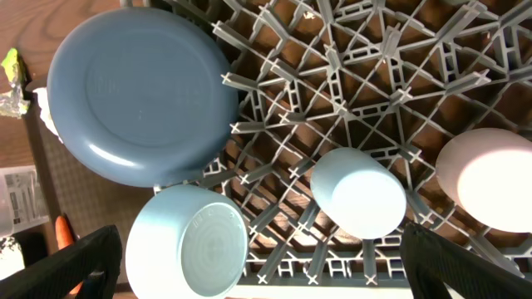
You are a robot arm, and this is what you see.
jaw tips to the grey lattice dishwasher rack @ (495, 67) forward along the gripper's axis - 7.8 in
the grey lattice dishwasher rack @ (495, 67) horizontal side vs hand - right
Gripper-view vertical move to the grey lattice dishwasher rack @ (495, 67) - up
